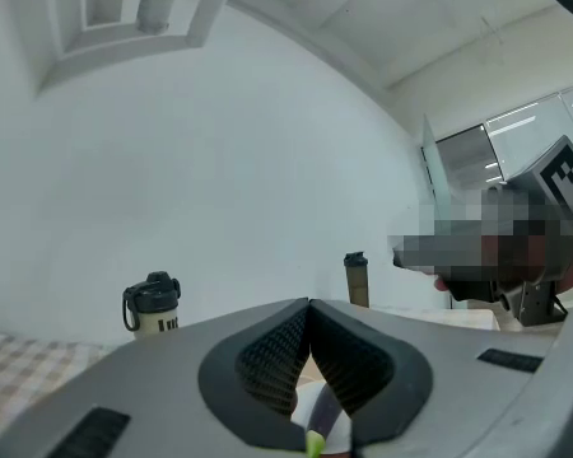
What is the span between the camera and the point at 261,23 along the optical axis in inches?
33.03

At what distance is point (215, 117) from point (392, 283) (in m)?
1.316

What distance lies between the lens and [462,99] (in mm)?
1338

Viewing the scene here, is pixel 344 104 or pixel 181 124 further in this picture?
pixel 344 104

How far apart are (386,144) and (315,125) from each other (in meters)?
0.839

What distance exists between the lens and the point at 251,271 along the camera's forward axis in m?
0.676

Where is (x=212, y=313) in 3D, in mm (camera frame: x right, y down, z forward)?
(-238, 271, 591)

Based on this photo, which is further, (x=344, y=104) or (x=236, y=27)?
(x=344, y=104)

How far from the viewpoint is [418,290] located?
1297 mm

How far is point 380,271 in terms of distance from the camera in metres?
1.057

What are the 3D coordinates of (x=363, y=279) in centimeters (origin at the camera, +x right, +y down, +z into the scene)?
(28.2, 19.5, 68.0)

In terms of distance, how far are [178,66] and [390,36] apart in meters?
2.267

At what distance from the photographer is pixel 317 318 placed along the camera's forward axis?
0.102 meters

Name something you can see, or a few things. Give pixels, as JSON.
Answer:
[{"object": "eggplant", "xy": [322, 415]}]

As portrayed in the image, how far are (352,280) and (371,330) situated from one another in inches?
26.66

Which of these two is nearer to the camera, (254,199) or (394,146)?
(254,199)

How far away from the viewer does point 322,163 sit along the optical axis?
0.933m

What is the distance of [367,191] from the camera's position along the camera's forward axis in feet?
3.649
